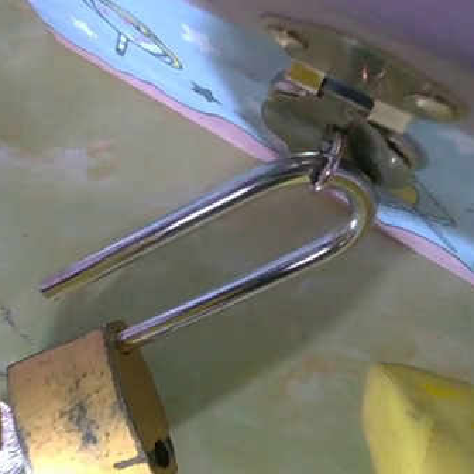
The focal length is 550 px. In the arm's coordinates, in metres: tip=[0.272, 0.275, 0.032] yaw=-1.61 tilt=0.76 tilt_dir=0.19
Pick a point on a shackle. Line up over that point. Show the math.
Shackle: pixel (237, 288)
Spot straight below the gripper: (202, 388)
Offset right in the picture ≈ 0.010 m
Offset up in the picture ≈ 0.018 m
Picture right, in the arm's axes = (cos(yaw), sin(yaw)) = (cos(-1.61), sin(-1.61)) = (-0.039, -0.999)
Picture up, in the arm's axes = (-sin(yaw), cos(yaw)) = (0.999, -0.039)
Move = offset right × picture right + offset up × picture up = 0.010 × (-0.039, -0.999) + 0.018 × (0.999, -0.039) = (0.018, -0.011) m
Goal = tip + move = (0.272, 0.275) + (0.018, -0.011) = (0.290, 0.264) m
Length of the move = √(0.018² + (-0.011)²) = 0.021 m
Already lined up (within 0.02 m)? 0.021 ≥ 0.02, so no
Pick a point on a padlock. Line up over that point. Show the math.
Padlock: pixel (88, 418)
Spot straight below the gripper: (202, 388)
Offset right in the picture ≈ -0.016 m
Offset up in the picture ≈ -0.004 m
Picture right, in the arm's axes = (cos(yaw), sin(yaw)) = (cos(-1.61), sin(-1.61)) = (-0.039, -0.999)
Picture up, in the arm's axes = (-sin(yaw), cos(yaw)) = (0.999, -0.039)
Move = offset right × picture right + offset up × picture up = -0.016 × (-0.039, -0.999) + (-0.004) × (0.999, -0.039) = (-0.003, 0.016) m
Goal = tip + move = (0.272, 0.275) + (-0.003, 0.016) = (0.269, 0.291) m
Length of the move = √((-0.003)² + 0.016²) = 0.016 m
Already lined up (within 0.02 m)? 0.016 < 0.02, so yes
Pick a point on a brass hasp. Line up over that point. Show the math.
Brass hasp: pixel (343, 95)
Spot straight below the gripper: (202, 388)
Offset right in the picture ≈ 0.029 m
Offset up in the picture ≈ 0.035 m
Picture right, in the arm's axes = (cos(yaw), sin(yaw)) = (cos(-1.61), sin(-1.61)) = (-0.039, -0.999)
Picture up, in the arm's axes = (-sin(yaw), cos(yaw)) = (0.999, -0.039)
Move = offset right × picture right + offset up × picture up = 0.029 × (-0.039, -0.999) + 0.035 × (0.999, -0.039) = (0.034, -0.030) m
Goal = tip + move = (0.272, 0.275) + (0.034, -0.030) = (0.306, 0.245) m
Length of the move = √(0.034² + (-0.030)²) = 0.045 m
Already lined up (within 0.02 m)? 0.045 ≥ 0.02, so no
